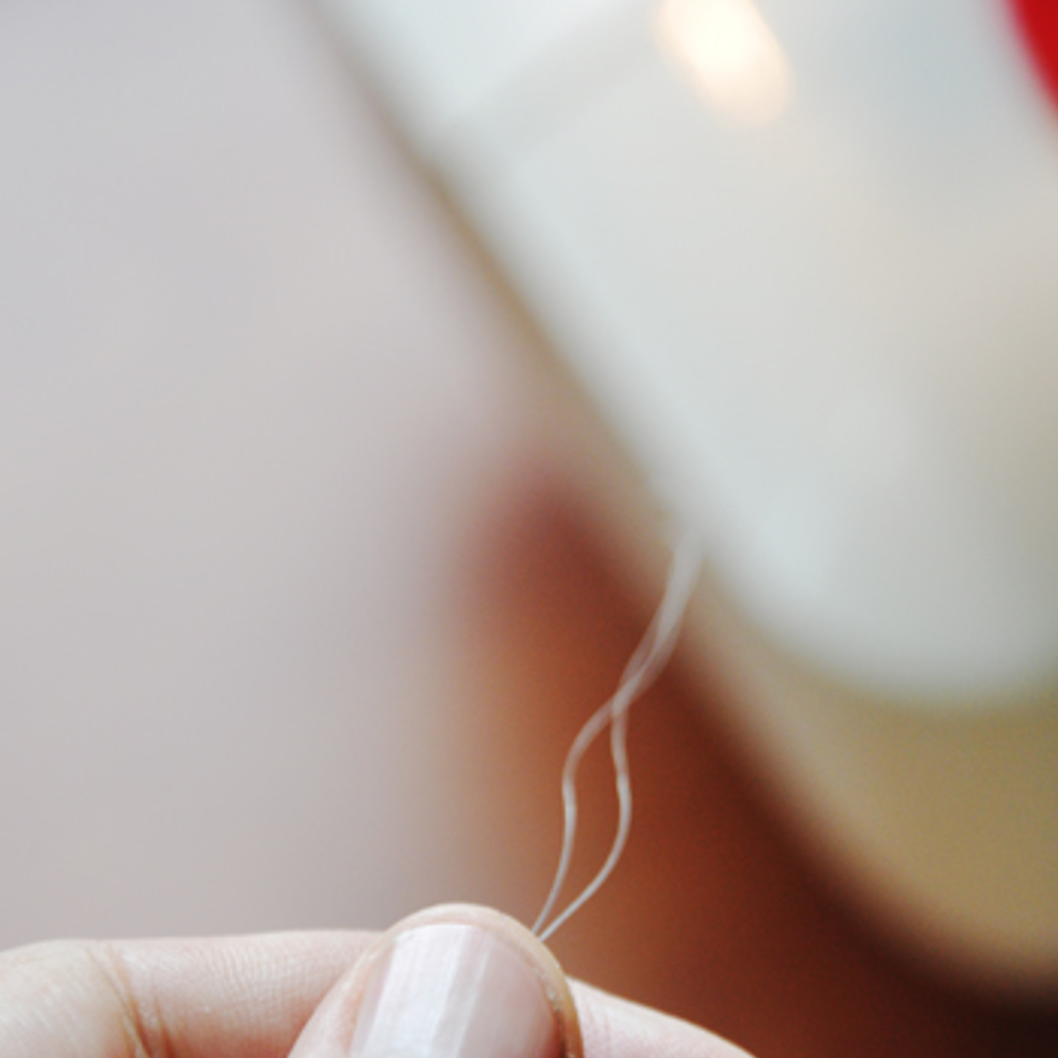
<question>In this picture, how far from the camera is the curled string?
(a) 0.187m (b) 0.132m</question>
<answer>(a)</answer>
